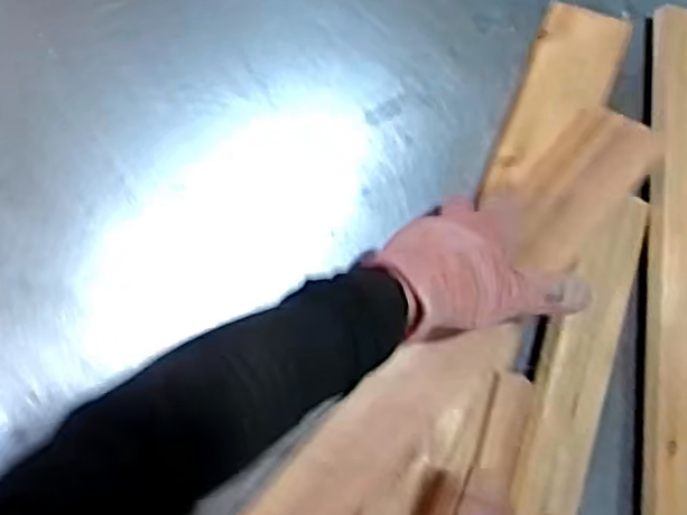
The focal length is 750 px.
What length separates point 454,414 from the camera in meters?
0.534

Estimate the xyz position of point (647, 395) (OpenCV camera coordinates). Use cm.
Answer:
(22.5, 10.7, 59.4)

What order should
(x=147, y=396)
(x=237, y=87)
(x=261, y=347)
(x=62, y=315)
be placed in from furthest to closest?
(x=237, y=87)
(x=62, y=315)
(x=261, y=347)
(x=147, y=396)

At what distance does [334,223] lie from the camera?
1.829 feet

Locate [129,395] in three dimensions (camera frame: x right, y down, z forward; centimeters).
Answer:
(-9.7, 6.2, 32.3)

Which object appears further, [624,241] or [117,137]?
[624,241]

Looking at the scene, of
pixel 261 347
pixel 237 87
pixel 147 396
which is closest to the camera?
pixel 147 396

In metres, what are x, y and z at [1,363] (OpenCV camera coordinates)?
(-0.239, 0.074, 0.491)

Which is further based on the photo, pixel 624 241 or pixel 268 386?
pixel 624 241

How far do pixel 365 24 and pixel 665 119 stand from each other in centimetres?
23.8

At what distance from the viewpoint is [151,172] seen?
0.533m

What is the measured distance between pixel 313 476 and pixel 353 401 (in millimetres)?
57

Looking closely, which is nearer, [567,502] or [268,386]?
[268,386]

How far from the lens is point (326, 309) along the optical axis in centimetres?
39.4

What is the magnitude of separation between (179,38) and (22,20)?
0.110 m

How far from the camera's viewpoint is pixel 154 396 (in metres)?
0.330

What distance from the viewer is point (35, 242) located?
50.7 centimetres

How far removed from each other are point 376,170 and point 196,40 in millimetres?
163

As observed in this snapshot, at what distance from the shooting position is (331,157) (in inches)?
22.33

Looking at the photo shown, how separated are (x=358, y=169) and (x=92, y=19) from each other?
8.68 inches

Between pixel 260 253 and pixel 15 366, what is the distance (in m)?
0.191

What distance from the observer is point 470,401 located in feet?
1.761

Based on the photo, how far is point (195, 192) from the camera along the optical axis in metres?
0.539
